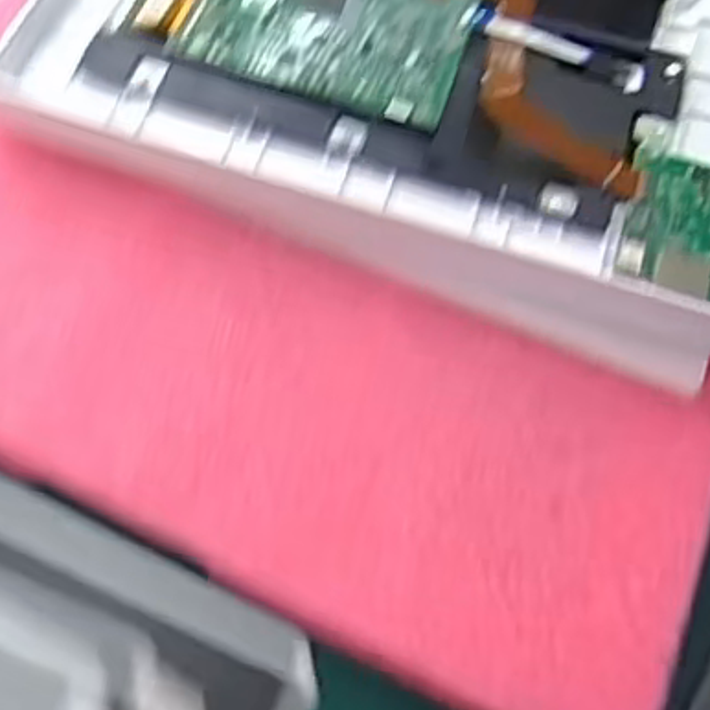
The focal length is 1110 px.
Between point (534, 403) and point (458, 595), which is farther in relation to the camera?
point (534, 403)

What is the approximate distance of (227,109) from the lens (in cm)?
36.1

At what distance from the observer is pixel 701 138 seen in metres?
0.377

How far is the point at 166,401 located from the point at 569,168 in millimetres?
148

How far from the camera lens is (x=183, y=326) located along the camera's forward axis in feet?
1.077

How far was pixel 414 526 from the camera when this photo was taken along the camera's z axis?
0.316m

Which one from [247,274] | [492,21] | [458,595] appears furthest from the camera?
[492,21]

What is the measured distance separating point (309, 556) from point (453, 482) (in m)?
0.046

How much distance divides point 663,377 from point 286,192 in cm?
12.4

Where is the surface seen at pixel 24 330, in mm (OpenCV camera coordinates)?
(-97, -7, 321)

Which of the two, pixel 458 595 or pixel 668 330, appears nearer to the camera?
pixel 458 595

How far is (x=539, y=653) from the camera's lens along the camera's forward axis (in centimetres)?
30.2

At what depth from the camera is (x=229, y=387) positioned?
324 millimetres

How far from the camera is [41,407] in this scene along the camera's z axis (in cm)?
31.1

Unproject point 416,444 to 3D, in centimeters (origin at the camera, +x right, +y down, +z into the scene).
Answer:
(1.7, 2.5, 32.8)

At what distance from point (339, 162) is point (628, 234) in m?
0.092

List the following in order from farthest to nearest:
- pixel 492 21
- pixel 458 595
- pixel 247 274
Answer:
pixel 492 21 > pixel 247 274 > pixel 458 595

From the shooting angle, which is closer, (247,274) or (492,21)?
(247,274)

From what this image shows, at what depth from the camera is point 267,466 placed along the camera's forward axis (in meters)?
0.317

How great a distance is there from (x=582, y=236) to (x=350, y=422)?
0.311ft

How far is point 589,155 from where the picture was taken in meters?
0.362

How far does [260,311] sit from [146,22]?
112 mm

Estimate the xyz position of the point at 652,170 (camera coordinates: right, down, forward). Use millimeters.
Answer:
(96, -60, 366)
